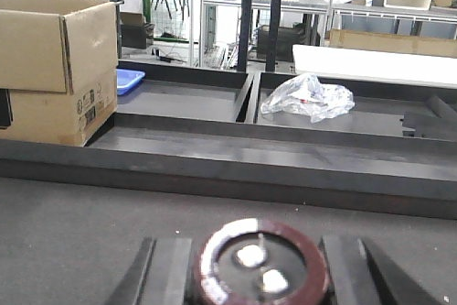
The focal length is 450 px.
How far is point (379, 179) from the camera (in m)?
0.819
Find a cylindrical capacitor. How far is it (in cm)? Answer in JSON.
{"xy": [260, 277], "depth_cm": 9.0}
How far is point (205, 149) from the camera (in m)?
1.030
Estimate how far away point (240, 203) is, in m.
0.823
